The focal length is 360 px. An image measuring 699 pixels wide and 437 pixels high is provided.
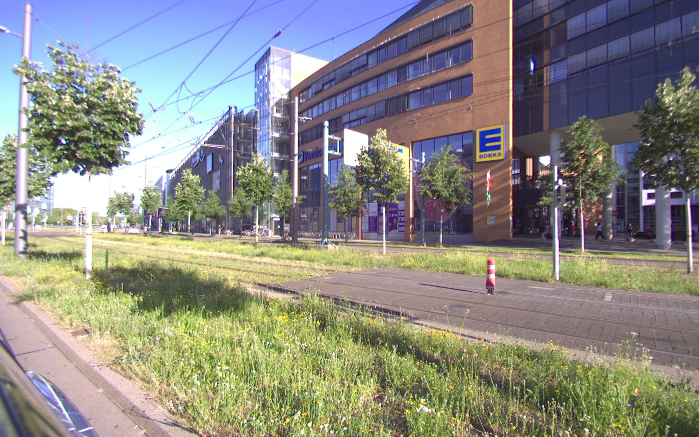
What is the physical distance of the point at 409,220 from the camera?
38451 millimetres

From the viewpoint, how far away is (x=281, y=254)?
1902 centimetres

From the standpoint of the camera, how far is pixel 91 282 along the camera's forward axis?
825 centimetres

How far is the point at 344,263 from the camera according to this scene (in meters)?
15.9

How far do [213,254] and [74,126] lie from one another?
49.6 ft

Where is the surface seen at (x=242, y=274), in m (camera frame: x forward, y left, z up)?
(12.75, 3.58, -1.93)

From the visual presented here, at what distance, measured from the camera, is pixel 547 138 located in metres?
34.8

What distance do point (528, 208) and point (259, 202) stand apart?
32272 millimetres

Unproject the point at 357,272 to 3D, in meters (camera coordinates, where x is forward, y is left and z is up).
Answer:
(13.15, -0.48, -1.94)

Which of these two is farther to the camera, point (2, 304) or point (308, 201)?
point (308, 201)

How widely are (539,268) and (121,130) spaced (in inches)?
491

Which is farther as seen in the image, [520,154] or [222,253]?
[520,154]

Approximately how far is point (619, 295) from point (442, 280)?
4.33m

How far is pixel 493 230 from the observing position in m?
32.3

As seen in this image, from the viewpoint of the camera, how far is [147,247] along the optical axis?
2844 centimetres

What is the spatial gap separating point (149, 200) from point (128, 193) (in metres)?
11.3

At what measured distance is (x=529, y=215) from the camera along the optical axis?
4285 cm

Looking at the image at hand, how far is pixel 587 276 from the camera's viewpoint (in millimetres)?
10745

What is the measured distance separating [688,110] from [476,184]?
22.6 meters

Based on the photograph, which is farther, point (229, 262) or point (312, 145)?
point (312, 145)

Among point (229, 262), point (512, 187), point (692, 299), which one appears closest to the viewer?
point (692, 299)

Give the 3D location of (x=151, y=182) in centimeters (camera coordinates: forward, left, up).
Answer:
(4117, 2180, 379)

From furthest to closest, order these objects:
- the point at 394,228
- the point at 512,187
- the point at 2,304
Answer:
the point at 394,228 > the point at 512,187 > the point at 2,304
